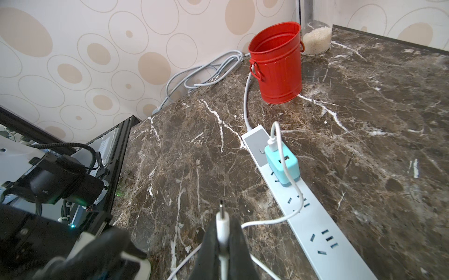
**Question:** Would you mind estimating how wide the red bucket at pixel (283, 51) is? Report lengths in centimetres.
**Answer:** Approximately 9.4 centimetres.

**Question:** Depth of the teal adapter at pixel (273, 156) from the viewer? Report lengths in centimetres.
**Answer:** Depth: 19.3 centimetres.

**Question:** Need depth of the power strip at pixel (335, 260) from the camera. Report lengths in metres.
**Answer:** 0.153 metres or so.

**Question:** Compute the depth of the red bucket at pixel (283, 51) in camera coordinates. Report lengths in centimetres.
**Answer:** The red bucket at pixel (283, 51) sits about 27.2 centimetres away.

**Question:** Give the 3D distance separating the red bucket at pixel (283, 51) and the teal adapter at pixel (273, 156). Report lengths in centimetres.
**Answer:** That's roughly 18.4 centimetres.

